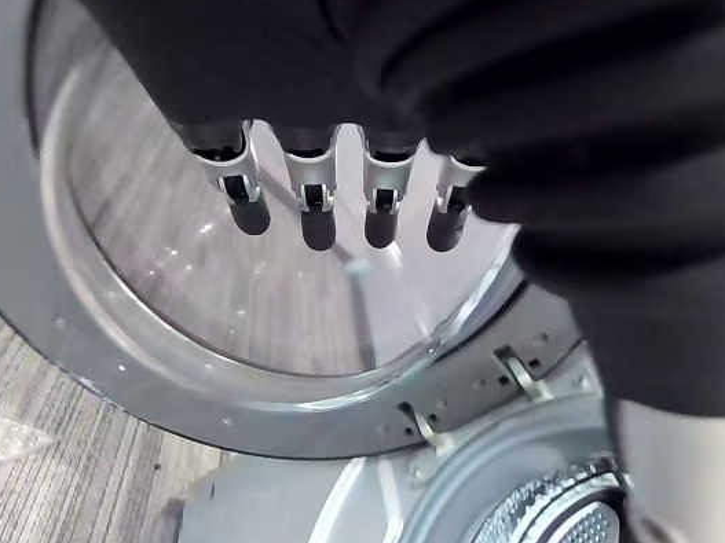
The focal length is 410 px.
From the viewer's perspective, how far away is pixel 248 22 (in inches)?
2.71

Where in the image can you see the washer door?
[37,312]

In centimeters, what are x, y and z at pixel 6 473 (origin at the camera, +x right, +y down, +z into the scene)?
(-33.0, 18.8, 40.4)

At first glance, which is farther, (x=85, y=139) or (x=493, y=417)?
(x=493, y=417)

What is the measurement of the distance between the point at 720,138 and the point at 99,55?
0.18 metres

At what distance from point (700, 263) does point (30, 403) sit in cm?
57.4

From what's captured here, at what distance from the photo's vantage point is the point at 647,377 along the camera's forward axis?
7.7cm

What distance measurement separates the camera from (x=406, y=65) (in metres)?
0.06

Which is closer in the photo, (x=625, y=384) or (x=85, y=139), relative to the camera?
(x=625, y=384)

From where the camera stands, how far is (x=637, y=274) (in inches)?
2.58

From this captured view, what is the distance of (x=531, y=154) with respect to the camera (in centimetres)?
6.3

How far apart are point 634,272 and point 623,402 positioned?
35mm

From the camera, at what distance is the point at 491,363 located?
30.6 centimetres

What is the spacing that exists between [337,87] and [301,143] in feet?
0.19

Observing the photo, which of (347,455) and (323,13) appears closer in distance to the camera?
(323,13)

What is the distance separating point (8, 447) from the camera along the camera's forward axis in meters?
0.42

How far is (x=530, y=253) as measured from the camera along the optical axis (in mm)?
74

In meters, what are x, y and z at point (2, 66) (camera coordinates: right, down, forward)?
(-0.118, -0.067, 0.147)
